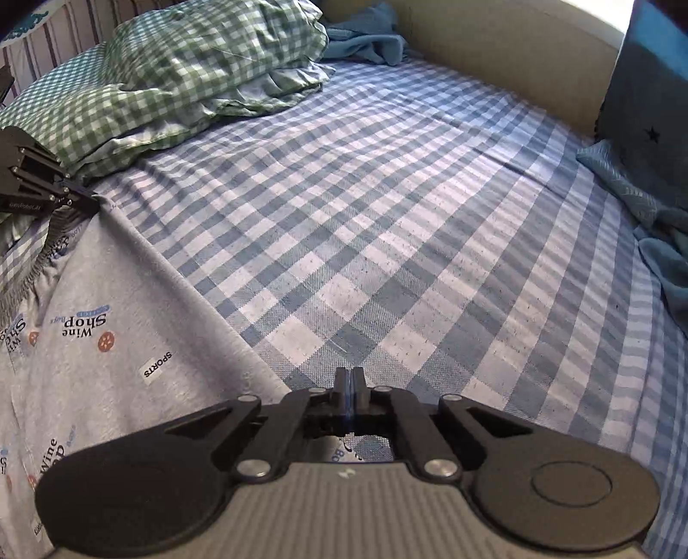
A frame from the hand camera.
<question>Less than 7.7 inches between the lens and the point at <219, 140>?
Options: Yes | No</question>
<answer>No</answer>
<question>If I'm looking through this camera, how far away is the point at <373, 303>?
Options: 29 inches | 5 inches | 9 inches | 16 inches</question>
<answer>9 inches</answer>
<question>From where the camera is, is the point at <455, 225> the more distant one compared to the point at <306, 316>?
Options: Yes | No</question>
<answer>Yes</answer>
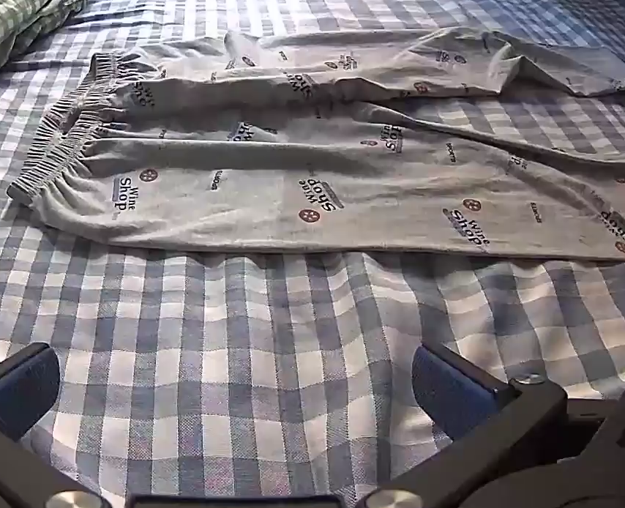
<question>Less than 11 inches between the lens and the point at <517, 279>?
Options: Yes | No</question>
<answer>No</answer>
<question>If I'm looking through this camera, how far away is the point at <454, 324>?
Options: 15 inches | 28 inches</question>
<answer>15 inches</answer>
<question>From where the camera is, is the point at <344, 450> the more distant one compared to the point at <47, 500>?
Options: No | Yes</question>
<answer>Yes</answer>
